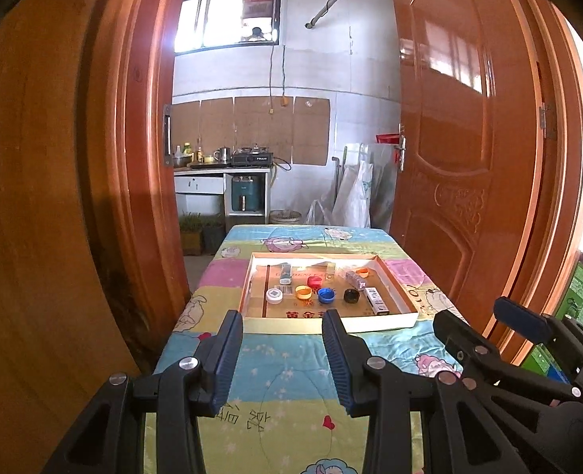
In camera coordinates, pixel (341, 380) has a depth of 7.8 cm.
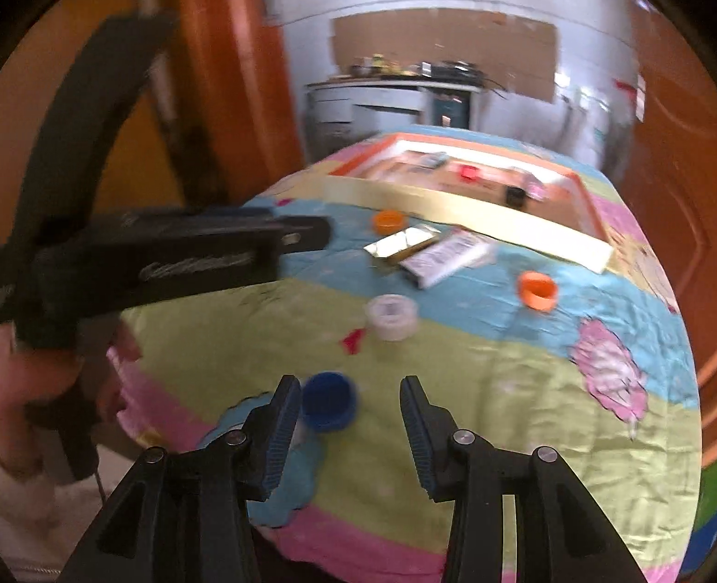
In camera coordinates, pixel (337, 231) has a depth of 26.5 cm.
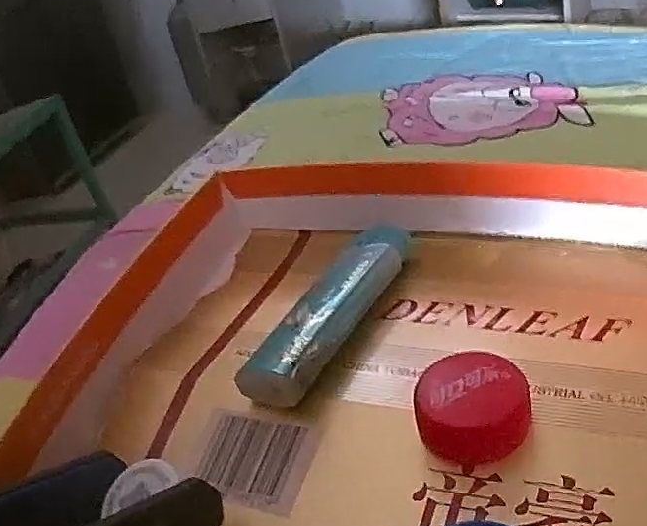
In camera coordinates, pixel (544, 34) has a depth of 42.0 cm.
